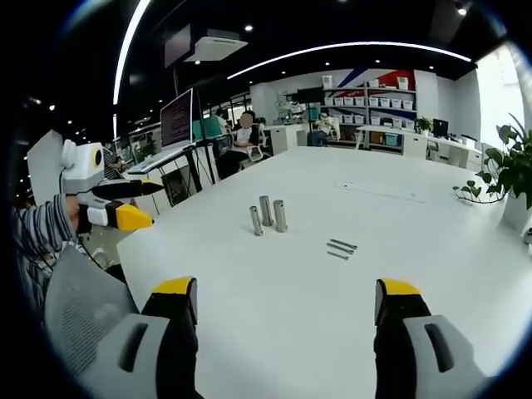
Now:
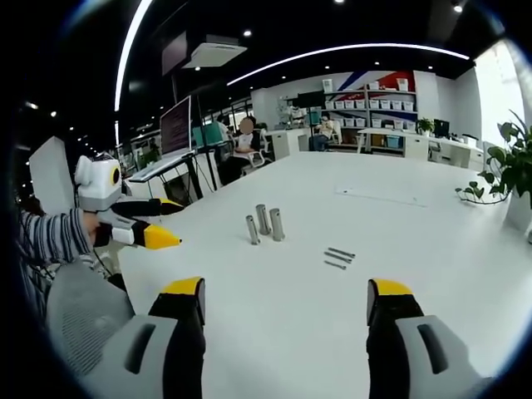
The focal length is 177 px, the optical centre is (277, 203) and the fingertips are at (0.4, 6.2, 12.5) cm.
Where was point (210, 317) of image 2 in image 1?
[203, 316]
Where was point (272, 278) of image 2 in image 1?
[275, 269]
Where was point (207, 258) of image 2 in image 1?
[208, 250]
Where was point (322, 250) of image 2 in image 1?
[324, 241]
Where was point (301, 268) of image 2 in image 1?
[304, 259]
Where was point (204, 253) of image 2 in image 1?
[206, 245]
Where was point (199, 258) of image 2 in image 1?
[201, 249]
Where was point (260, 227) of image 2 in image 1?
[263, 218]
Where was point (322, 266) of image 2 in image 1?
[325, 257]
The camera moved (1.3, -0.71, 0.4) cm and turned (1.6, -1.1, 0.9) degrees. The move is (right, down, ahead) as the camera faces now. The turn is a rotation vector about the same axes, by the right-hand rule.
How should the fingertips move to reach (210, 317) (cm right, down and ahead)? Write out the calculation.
In image 1: (203, 316)
Lens distortion: too large to triangulate
Depth ≈ 20.0 cm
Right of the camera ≈ -9.5 cm
Down from the camera ≈ 16.4 cm
From the fingertips = (right, down, depth) - fingertips = (-9.5, 16.4, 20.0) - (0.4, 6.2, 12.5) = (-9.9, 10.2, 7.5) cm
Between the fingers? no
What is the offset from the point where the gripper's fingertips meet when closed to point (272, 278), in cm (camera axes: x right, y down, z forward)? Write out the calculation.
In image 1: (275, 269)
Lens distortion: small
Corrected for the turn = (275, 269) rotated by (-1.6, 1.1, -0.9) degrees = (279, 275)
Shift in x = 279 - 272 = 7 px, too small to triangulate
Depth ≈ 26.3 cm
Right of the camera ≈ -0.8 cm
Down from the camera ≈ 12.1 cm
From the fingertips = (right, down, depth) - fingertips = (-0.8, 12.1, 26.3) - (0.4, 6.2, 12.5) = (-1.2, 5.9, 13.8) cm
Between the fingers? no
